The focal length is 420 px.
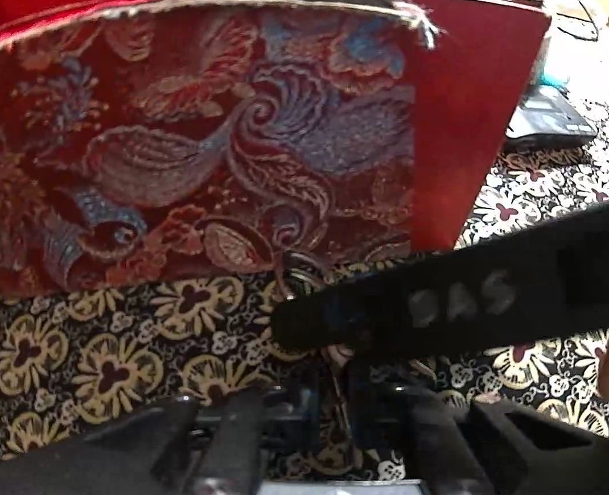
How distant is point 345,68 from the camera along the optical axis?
0.115m

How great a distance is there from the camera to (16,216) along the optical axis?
0.455 feet

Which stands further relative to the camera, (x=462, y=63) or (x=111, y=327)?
(x=111, y=327)

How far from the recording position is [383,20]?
103 mm

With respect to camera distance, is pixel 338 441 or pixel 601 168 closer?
pixel 338 441

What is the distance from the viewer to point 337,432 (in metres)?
0.150

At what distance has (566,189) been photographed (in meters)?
0.237

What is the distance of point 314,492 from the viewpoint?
0.196 feet

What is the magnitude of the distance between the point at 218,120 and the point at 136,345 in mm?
104

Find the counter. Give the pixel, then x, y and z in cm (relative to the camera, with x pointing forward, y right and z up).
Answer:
(62, 357), at (16.4, -11.0, -4.8)

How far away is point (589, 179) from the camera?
0.805 feet

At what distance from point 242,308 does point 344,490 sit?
12.8 cm

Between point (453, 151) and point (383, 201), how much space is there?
0.034 meters

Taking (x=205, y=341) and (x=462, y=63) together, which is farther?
(x=205, y=341)

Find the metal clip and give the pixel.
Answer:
(338, 380)

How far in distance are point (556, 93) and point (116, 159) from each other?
311mm

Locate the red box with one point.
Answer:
(193, 135)

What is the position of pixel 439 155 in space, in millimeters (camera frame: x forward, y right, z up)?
(149, 50, 34)

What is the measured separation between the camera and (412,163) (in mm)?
150

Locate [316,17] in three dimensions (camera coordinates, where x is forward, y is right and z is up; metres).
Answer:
(0.100, 0.002, 0.061)
